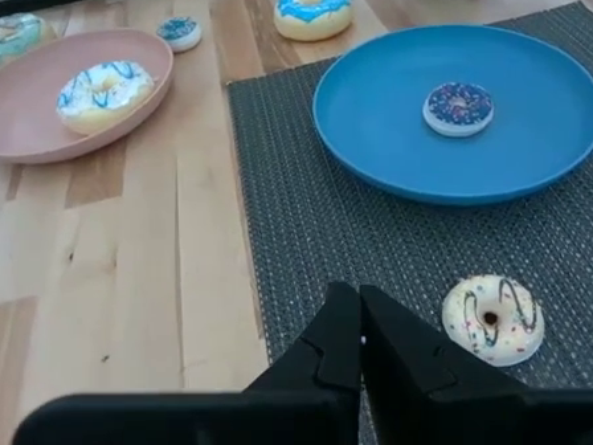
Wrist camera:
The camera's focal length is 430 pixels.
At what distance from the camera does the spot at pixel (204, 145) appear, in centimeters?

35.6

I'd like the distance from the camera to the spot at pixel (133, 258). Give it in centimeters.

29.2

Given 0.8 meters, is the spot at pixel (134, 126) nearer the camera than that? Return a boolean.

True

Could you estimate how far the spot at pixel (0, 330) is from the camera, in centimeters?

27.3

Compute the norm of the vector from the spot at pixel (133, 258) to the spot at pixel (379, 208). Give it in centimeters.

16.7

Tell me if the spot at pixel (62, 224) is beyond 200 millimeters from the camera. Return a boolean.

True

